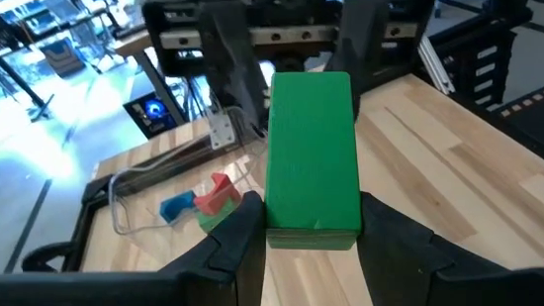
- How far away from the viewer does the spot at 134,166 sit?
- 72.3 cm from the camera.
- How much farther into the scene does the spot at 68,29 lie than the spot at 118,302?
- It's 380.3 cm deeper.
- How far off is the spot at 118,302 from the spot at 221,226?
- Best guess: 4.3 cm.
